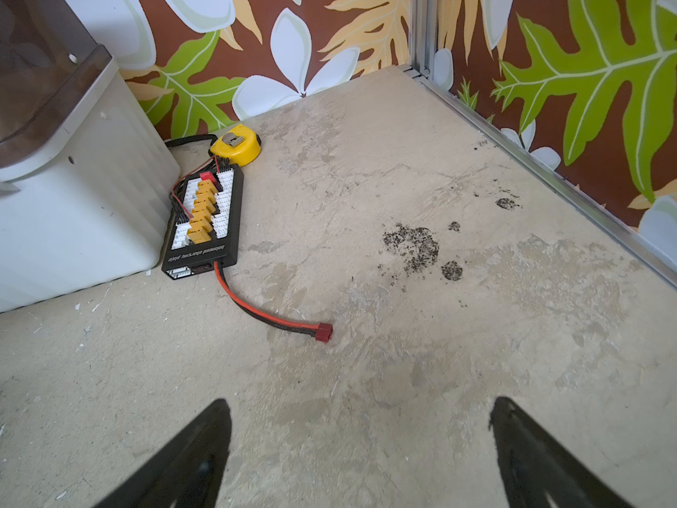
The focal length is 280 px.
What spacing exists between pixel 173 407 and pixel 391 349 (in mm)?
174

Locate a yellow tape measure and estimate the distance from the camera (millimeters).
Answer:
[235,145], 381 millimeters

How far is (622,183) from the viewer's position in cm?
27.5

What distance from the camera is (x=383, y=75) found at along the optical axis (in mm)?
470

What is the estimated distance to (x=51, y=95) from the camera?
0.229 m

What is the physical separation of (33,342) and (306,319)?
0.268 metres

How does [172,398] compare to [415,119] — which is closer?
[172,398]

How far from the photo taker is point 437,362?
0.684 ft

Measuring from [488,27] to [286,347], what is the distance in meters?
0.452

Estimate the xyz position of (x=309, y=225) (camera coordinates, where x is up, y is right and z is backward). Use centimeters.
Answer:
(2.8, -3.1, -30.9)

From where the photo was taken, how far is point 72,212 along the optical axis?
23.8 cm

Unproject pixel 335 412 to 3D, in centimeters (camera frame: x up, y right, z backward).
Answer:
(-10.6, -0.1, -20.5)

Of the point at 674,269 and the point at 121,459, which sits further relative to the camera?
the point at 674,269

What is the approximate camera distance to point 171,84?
43.5cm

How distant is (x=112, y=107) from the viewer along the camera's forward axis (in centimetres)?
28.7

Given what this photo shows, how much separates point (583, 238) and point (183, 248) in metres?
0.380

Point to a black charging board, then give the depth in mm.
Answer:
(205, 219), 310 mm

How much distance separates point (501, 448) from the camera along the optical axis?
0.277ft

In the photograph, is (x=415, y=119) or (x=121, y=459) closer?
(x=121, y=459)
